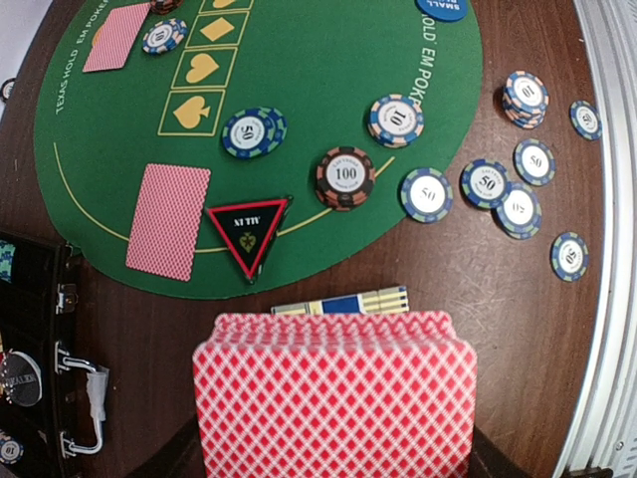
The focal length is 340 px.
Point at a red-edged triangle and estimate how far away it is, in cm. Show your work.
Location: (246, 226)
Opposite edges: (249, 203), (257, 273)
Size in pixels = sqrt((257 - 249)**2 + (273 - 203)**2) = 70 px
Actual size ~ 5.0 cm
Distance = focal length * actual size / size in pixels = 340 * 5.0 / 70 = 24.3 cm
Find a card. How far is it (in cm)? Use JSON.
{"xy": [166, 219], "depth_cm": 24.5}
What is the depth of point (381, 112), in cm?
23.0
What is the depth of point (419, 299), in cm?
23.3
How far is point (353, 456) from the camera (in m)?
0.064
